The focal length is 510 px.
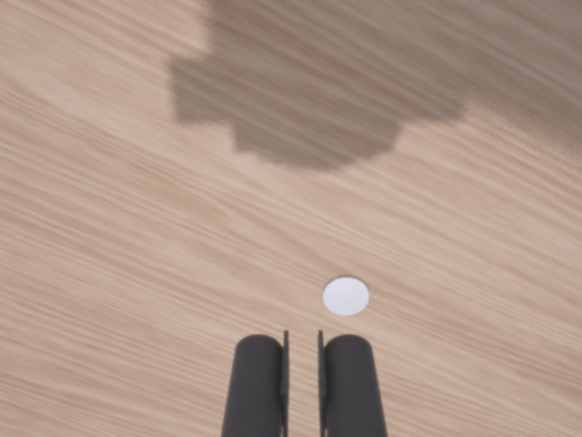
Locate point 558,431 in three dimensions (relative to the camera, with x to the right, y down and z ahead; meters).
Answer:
(0.141, 0.112, 0.266)

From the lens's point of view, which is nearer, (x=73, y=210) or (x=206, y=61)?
(x=206, y=61)

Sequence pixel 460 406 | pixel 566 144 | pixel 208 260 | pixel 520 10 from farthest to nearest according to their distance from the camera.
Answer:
pixel 460 406, pixel 208 260, pixel 566 144, pixel 520 10

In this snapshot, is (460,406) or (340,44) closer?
(340,44)

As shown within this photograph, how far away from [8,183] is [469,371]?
0.23m

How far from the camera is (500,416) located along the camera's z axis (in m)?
0.26

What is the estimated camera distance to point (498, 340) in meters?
0.24

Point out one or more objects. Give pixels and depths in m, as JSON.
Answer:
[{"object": "coin", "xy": [346, 295], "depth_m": 0.227}]

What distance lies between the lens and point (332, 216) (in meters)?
0.21

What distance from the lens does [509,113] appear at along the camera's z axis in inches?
7.45

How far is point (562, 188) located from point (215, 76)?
144 millimetres

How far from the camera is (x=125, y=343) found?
0.25 m

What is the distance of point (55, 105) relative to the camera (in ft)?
0.63

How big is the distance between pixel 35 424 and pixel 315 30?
25.0cm

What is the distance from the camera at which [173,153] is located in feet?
0.66

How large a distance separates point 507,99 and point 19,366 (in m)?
0.26

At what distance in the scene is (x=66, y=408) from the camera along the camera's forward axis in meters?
0.27

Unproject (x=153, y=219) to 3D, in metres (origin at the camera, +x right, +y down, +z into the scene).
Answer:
(-0.058, 0.001, 0.214)
